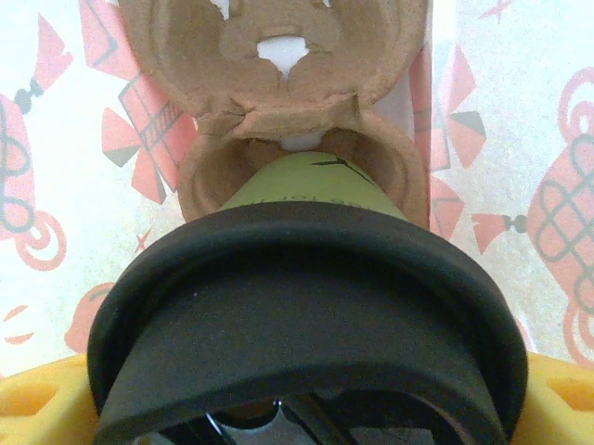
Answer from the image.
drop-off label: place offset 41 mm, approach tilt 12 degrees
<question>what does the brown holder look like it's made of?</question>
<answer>molded paper pulp</answer>
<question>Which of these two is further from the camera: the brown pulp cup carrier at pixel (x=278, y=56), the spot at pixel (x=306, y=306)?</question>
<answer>the brown pulp cup carrier</answer>
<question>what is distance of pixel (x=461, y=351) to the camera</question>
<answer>~6.0cm</answer>
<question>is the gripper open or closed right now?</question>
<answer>i can't tell for sure, since the black part in front hides most of what's between the yellow fingers.</answer>
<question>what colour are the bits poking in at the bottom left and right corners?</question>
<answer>they're yellow.</answer>
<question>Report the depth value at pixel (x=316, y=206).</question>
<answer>~6.2cm</answer>
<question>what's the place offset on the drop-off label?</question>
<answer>the place offset is 41 mm.</answer>
